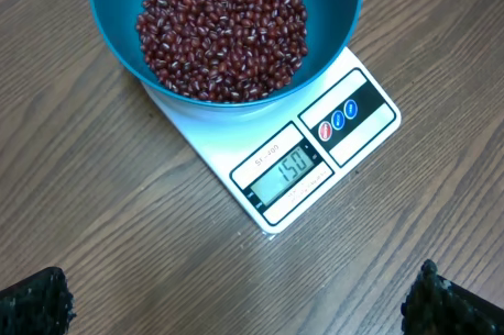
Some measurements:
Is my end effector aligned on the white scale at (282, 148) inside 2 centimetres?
No

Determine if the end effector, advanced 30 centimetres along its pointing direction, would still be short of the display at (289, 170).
No

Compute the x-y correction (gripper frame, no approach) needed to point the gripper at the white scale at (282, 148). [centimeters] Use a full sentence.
Aligning the claw with the white scale at (282, 148) in gripper coordinates takes 2.9 centimetres right and 4.4 centimetres down.

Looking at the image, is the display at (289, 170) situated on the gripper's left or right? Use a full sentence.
To grasp the display at (289, 170), the jaws have to slide right.

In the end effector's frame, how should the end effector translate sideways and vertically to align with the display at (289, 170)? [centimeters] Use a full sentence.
The in-plane displacement from the gripper axis to the display at (289, 170) amounts to 3.5 centimetres right and 5.9 centimetres down.

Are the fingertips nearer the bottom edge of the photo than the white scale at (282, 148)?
Yes.

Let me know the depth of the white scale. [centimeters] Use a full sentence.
In camera coordinates, the white scale has a depth of 28.6 centimetres.

